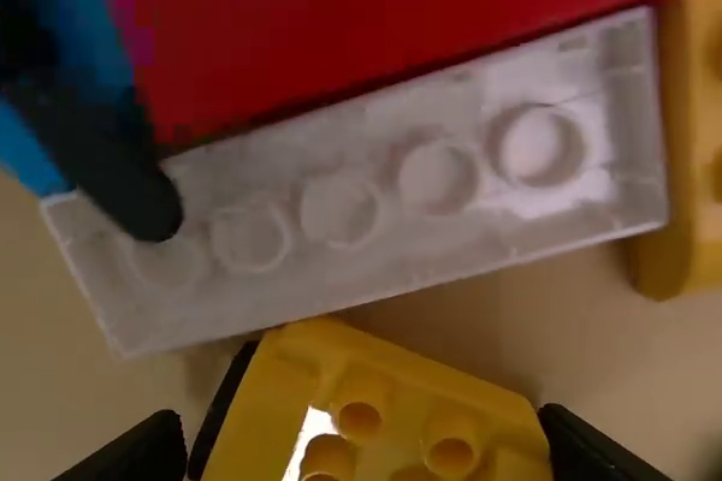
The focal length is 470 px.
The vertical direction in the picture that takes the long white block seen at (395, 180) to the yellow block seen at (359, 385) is down.
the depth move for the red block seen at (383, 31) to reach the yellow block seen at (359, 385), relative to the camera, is farther
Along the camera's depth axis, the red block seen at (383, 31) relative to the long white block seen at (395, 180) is closer.
